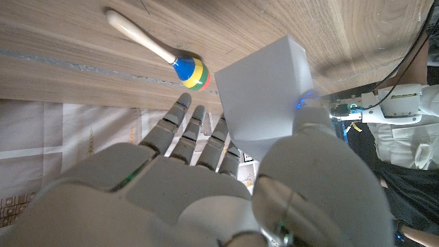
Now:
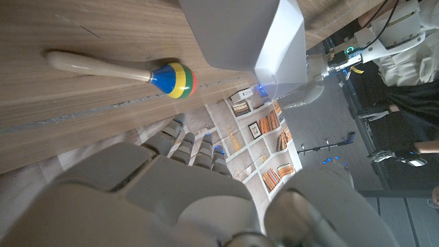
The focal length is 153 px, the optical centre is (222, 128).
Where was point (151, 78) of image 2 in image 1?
[174, 62]
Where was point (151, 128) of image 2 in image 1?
[154, 113]
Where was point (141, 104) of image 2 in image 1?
[155, 86]
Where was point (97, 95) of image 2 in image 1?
[124, 60]
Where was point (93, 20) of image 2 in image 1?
[151, 0]
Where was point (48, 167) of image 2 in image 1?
[51, 110]
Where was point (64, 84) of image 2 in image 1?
[105, 39]
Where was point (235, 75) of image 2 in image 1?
hidden
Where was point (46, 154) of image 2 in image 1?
[54, 97]
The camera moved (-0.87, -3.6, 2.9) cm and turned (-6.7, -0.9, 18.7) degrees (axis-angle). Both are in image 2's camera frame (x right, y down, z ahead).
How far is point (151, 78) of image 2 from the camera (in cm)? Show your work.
In image 1: (174, 62)
Lens distortion: small, but non-square pixels can throw off triangulation
Depth by eye ≈ 22.3 cm
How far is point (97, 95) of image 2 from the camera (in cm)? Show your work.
In image 1: (124, 60)
Lens distortion: small, but non-square pixels can throw off triangulation
Depth by eye ≈ 24.9 cm
